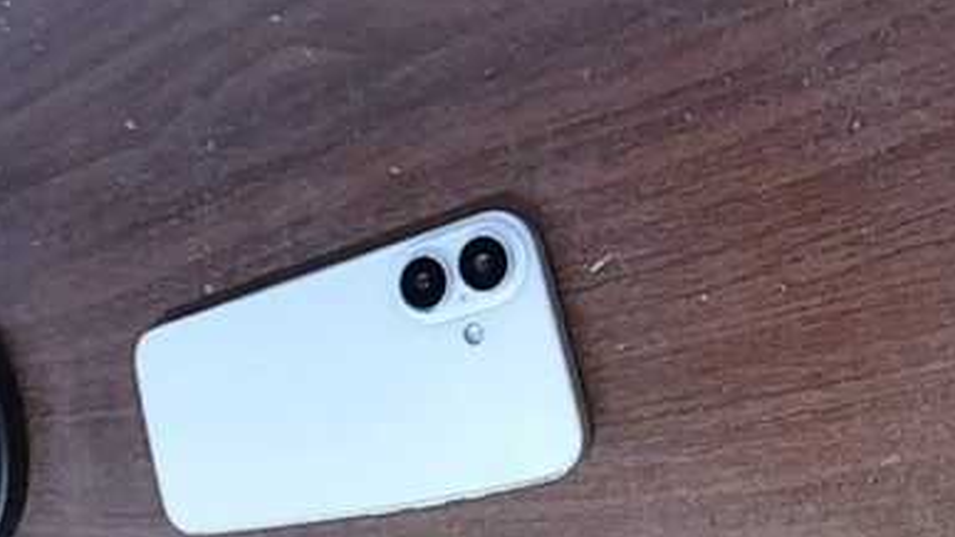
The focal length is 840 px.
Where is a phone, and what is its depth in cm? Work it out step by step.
Position in the image: (399, 377)
Opposite edges: (326, 267), (388, 512)
Span in pixels = √((388 − 326)² + (512 − 267)²) = 253 px
Actual span ≈ 7.1 cm
Depth = focal length × actual span ÷ span in pixels = 840 × 7.1 ÷ 253 = 23.6 cm
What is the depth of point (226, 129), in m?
0.274
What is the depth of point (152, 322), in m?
0.280
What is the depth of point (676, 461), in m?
0.190
